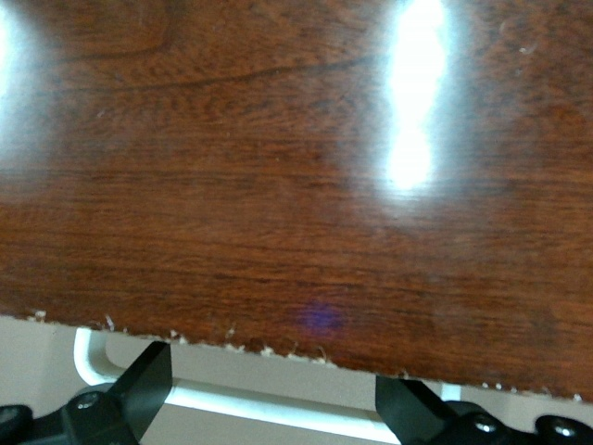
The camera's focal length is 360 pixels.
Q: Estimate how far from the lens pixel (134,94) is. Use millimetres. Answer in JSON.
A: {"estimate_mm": 119}
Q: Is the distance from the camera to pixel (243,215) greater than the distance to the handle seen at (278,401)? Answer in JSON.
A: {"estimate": false}
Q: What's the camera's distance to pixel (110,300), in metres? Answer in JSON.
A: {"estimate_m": 0.107}
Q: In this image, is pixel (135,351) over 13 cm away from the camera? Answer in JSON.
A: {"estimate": true}
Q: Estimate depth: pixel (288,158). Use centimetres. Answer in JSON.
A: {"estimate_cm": 10.9}
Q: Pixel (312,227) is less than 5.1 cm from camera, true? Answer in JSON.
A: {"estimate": false}
